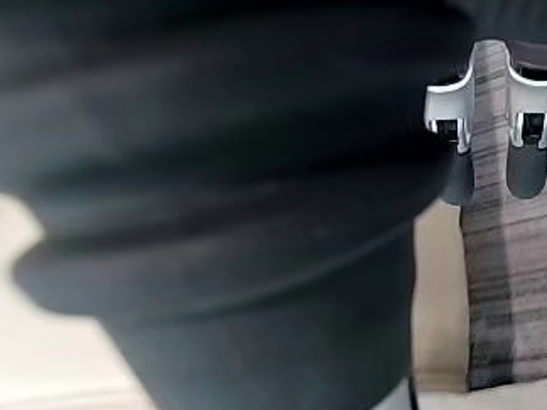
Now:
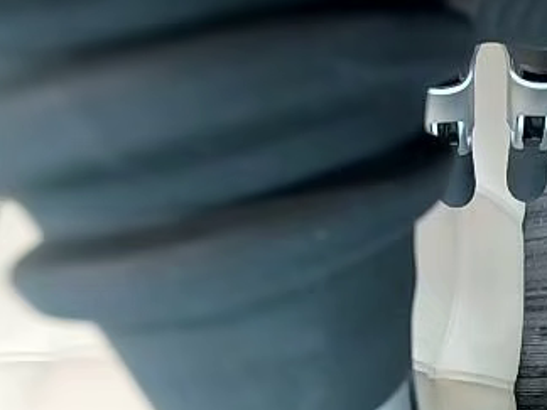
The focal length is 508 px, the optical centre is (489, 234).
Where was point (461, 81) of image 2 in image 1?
on the gripper
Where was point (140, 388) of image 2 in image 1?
on the gripper
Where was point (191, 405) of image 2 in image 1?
on the gripper
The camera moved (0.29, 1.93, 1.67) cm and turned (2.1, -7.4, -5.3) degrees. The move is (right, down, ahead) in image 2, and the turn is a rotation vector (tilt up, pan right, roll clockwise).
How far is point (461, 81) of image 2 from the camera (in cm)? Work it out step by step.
Match in image 1: it moves with the camera, so can't triangulate
Depth ~ 12.8 cm
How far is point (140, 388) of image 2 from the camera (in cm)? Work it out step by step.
Match in image 1: it moves with the camera, so can't triangulate
Depth ~ 5.3 cm
